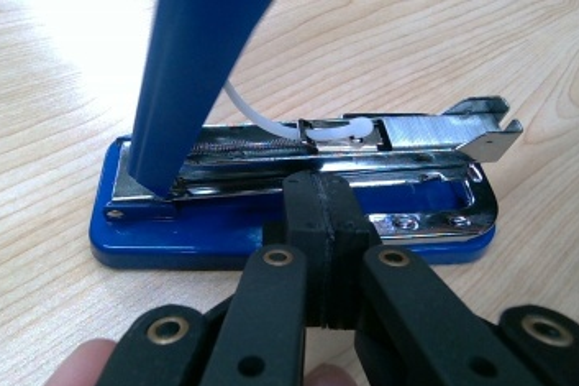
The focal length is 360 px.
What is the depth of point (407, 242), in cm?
11.1
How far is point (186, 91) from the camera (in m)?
0.071
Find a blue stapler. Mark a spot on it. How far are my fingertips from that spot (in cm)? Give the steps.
Where the fingertips would meet: at (307, 220), depth: about 11.4 cm
Blue stapler: at (189, 197), depth: about 10.7 cm
Ahead = object depth - fingertip depth = 10.7 - 11.4 = -0.7 cm
Right of the fingertips: about -3.6 cm
Down from the fingertips: about -0.7 cm
Straight-line distance = sqrt(ahead^2 + right^2 + down^2) = sqrt((-0.7)^2 + (-3.6)^2 + (-0.7)^2) = 3.7 cm
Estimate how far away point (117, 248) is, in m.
0.106
